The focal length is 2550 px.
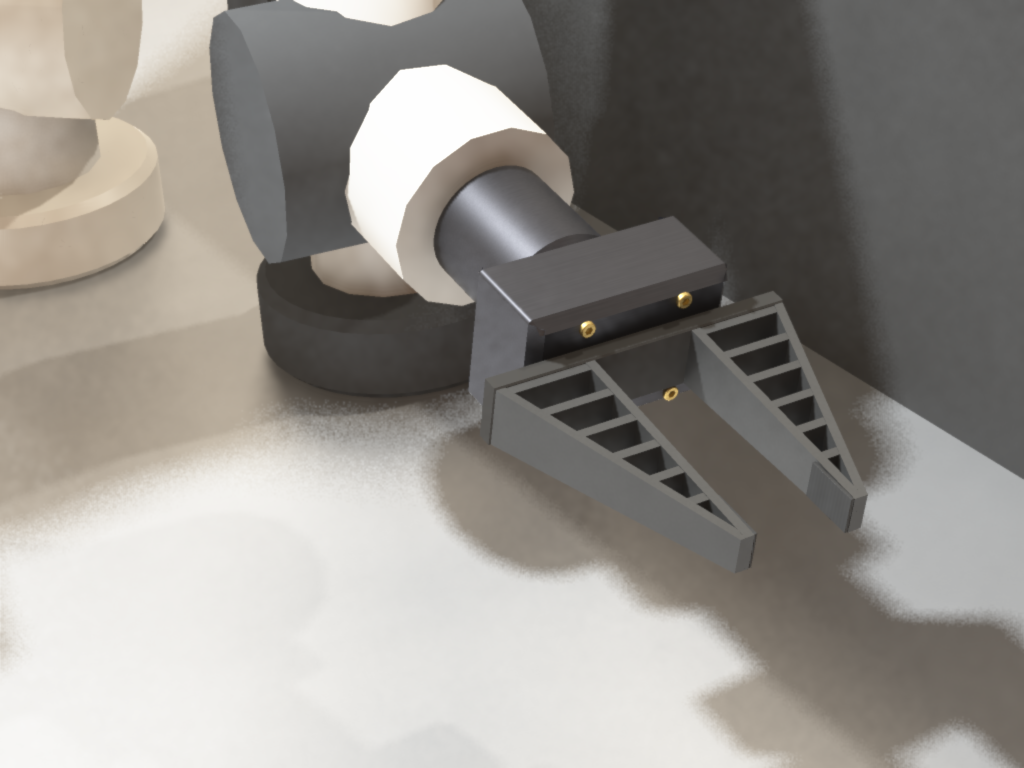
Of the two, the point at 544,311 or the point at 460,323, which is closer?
the point at 544,311

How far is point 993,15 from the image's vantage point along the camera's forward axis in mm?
864

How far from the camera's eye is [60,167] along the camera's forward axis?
3.642ft

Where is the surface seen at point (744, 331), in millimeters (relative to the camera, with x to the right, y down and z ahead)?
(69, -16, 759)

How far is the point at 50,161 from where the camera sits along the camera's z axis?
110.6cm

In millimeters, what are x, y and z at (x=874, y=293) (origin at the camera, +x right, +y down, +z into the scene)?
(139, -35, 974)

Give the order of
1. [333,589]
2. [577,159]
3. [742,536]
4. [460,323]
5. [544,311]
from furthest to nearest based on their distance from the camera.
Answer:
[577,159] → [460,323] → [333,589] → [544,311] → [742,536]

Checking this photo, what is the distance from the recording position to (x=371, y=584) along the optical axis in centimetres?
89.8

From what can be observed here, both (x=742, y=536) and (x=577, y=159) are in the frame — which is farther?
(x=577, y=159)

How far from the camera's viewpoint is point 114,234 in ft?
3.647

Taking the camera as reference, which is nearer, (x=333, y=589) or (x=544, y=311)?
(x=544, y=311)

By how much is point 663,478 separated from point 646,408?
292 millimetres

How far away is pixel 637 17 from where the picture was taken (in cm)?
105.3

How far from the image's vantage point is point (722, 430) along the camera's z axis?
974 mm

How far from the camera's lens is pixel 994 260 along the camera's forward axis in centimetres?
90.6

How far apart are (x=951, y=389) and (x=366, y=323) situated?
226 millimetres

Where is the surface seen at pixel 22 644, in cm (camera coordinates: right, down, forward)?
(-16.9, 9.0, 87.8)

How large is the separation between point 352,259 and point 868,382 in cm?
20.8

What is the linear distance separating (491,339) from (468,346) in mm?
255

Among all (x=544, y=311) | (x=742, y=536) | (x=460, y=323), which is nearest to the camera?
(x=742, y=536)

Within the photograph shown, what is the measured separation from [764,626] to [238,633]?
0.591 feet

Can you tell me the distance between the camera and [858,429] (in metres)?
0.969

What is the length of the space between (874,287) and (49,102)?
1.177 feet
